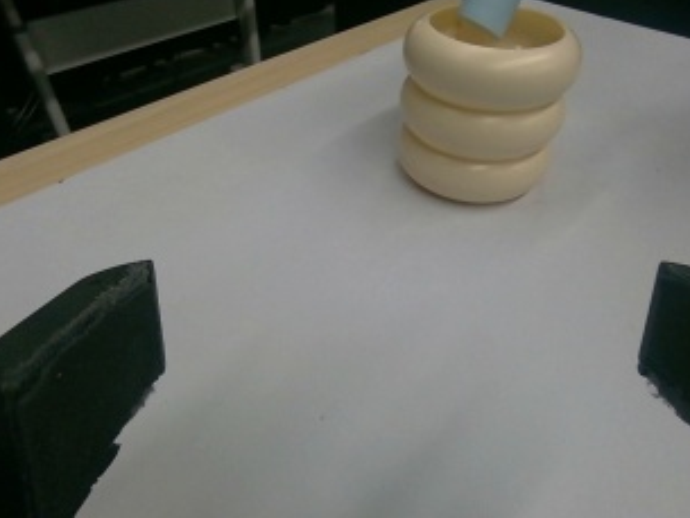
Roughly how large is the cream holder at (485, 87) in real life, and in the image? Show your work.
Real size ≈ 9.5 cm
Edge pixels: (401, 103), (561, 108)
Size in pixels = √((561 - 401)² + (108 - 103)²) = 160 px
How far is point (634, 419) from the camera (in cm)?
21.5
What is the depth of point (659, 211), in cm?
32.2
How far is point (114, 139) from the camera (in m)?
0.41
